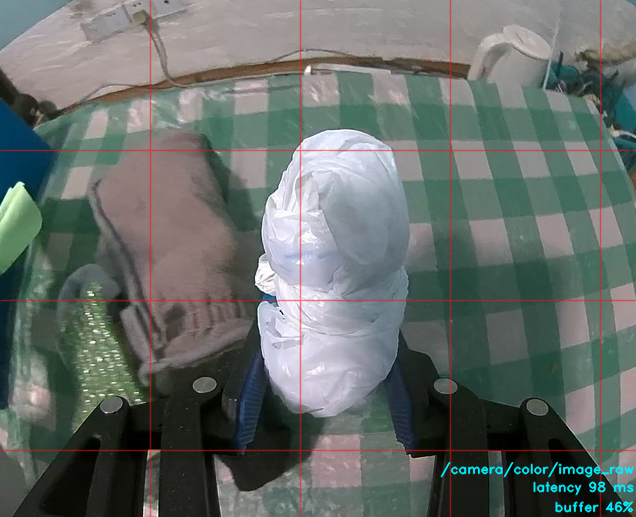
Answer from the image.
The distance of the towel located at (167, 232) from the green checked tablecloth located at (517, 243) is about 246 mm.
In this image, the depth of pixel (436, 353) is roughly 190 mm.
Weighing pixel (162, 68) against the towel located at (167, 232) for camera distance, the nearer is the towel located at (167, 232).
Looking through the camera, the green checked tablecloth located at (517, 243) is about 204 mm away.
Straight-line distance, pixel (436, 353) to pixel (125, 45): 1011 mm.
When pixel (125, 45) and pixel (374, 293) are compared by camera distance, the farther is pixel (125, 45).
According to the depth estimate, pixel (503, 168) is 221 mm from the camera.
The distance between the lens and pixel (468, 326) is 193 mm.
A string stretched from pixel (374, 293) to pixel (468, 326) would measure 146 mm.
